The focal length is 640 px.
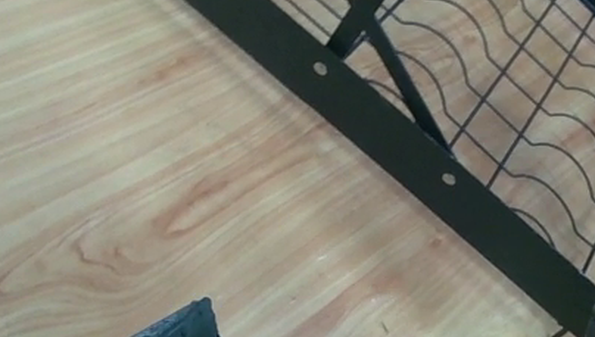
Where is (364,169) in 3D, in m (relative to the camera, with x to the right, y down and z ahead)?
(0.045, 0.001, 0.418)

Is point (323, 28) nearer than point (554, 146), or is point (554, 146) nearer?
point (323, 28)

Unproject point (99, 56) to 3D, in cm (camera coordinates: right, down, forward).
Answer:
(-10.9, -6.2, 39.4)

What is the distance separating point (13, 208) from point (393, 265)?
0.209m

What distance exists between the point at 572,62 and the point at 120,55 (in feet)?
1.191

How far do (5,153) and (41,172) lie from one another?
0.063ft

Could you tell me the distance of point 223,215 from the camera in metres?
0.373

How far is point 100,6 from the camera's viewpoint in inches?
16.11

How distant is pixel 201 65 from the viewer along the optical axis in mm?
413

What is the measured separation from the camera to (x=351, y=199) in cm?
40.4

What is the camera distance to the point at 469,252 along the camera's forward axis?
414 mm

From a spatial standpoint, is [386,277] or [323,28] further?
[323,28]

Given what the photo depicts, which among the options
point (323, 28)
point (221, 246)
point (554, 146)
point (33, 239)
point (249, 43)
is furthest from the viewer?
point (554, 146)

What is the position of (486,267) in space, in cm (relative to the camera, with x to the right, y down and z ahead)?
(12.8, 6.6, 41.5)

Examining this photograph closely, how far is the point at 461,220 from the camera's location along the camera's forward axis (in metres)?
0.383

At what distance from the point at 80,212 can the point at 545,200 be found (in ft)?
1.025

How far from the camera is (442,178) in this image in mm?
374

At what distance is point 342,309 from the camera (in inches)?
14.51

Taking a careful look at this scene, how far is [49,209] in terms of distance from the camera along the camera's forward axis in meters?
0.347

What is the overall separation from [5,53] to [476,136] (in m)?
0.297

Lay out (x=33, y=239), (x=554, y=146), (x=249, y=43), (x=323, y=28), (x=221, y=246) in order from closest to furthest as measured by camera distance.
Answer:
(x=33, y=239) < (x=221, y=246) < (x=249, y=43) < (x=323, y=28) < (x=554, y=146)

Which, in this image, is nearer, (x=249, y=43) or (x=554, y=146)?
(x=249, y=43)

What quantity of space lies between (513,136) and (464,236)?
0.122 meters
